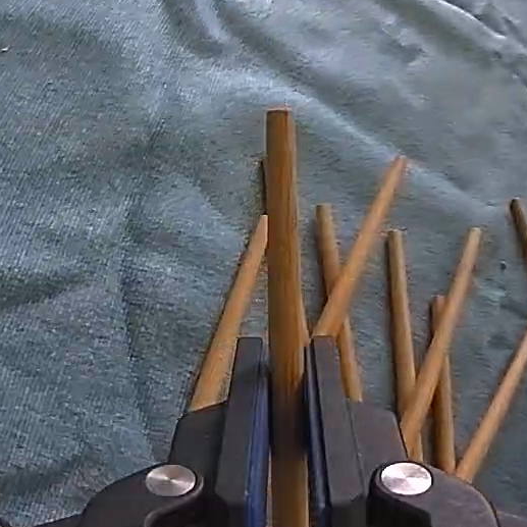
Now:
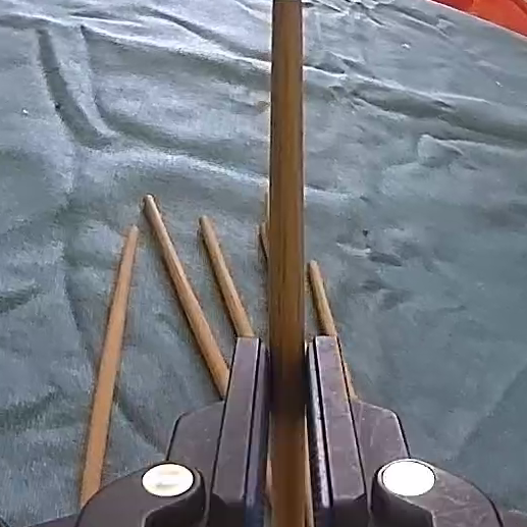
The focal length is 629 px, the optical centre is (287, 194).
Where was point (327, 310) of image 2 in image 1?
[445, 364]
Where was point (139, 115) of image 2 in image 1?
[266, 20]
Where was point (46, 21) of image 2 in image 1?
out of view
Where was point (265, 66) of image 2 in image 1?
out of view
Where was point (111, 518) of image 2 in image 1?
on the gripper
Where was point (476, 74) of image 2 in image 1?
out of view
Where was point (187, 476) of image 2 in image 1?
on the gripper
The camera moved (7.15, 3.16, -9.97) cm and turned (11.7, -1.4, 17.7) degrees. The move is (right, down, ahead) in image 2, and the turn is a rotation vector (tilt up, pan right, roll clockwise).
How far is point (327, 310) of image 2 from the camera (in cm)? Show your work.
Match in image 1: (445, 364)
Lens distortion: too large to triangulate
Depth by eye ≈ 31.1 cm
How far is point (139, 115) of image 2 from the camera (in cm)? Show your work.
Match in image 1: (266, 20)
Lens distortion: too large to triangulate
Depth by eye ≈ 36.2 cm
